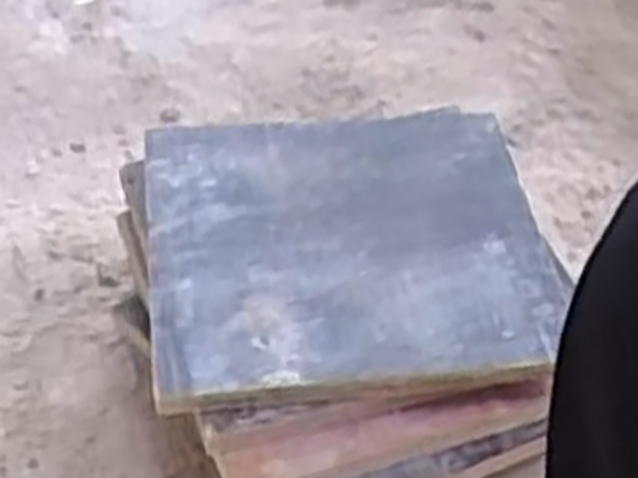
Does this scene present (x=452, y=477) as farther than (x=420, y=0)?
No

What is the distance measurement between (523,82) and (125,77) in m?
0.356

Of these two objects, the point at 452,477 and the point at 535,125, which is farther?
the point at 535,125

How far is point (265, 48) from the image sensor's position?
1.167m

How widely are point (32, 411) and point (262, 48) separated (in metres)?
0.463

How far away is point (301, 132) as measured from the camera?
90.1cm

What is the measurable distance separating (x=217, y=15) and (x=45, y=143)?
251mm

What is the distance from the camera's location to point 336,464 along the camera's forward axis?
28.61 inches

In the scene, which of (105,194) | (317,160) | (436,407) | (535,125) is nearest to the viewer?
(436,407)

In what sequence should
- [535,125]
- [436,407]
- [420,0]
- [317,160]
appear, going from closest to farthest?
1. [436,407]
2. [317,160]
3. [535,125]
4. [420,0]

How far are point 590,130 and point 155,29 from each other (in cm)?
40.5

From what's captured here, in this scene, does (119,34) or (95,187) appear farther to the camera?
(119,34)

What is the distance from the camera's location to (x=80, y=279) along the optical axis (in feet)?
3.017

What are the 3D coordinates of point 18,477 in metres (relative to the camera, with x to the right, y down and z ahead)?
(-0.179, 0.142, 0.785)

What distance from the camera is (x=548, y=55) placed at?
120.6 cm

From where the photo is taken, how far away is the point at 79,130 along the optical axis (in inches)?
41.63

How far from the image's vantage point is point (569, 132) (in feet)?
3.649

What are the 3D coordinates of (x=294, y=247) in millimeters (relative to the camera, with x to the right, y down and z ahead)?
(-15, 6, 812)

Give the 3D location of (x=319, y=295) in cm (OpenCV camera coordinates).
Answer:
(0.0, 3.4, 77.9)

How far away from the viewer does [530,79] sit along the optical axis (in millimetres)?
1169

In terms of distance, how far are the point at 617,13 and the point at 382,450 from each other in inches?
26.88

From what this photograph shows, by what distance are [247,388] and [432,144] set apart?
26.8 centimetres

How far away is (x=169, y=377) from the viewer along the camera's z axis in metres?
0.720
